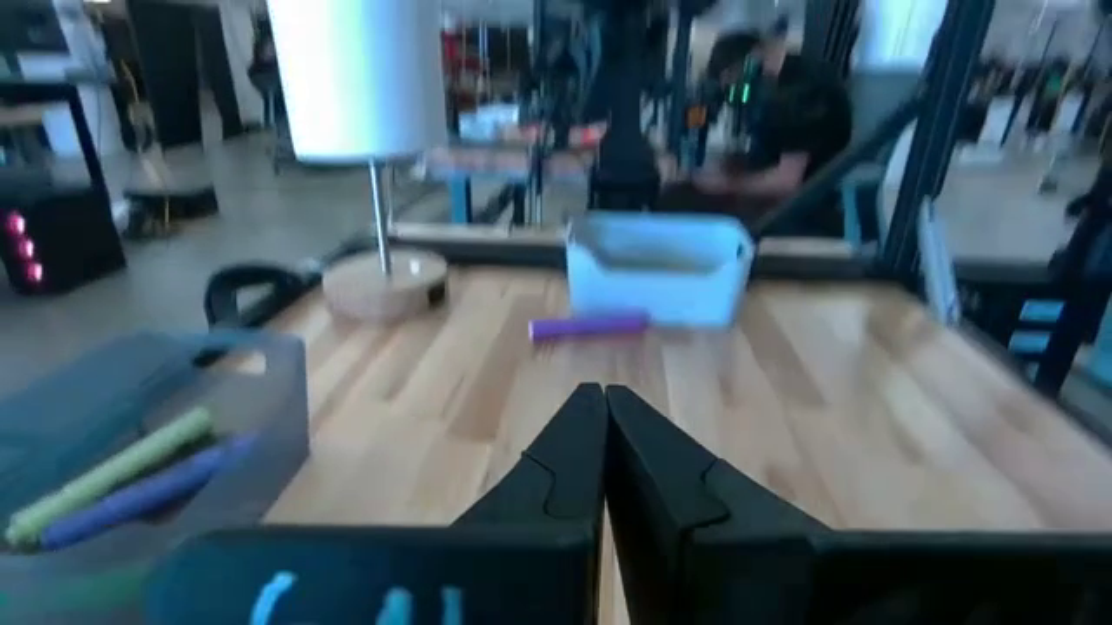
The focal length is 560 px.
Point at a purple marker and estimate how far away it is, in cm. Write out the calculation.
Position in the image: (600, 323)
Edge pixels: (530, 331), (648, 322)
Span in the image = √((648 − 530)² + (331 − 322)²) = 118 px
True span ≈ 12.5 cm
Depth = focal length × true span / span in the image = 560 × 12.5 / 118 = 59.3 cm
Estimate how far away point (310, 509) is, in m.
0.344
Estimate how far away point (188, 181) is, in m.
4.096
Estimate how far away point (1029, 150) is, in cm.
398.9
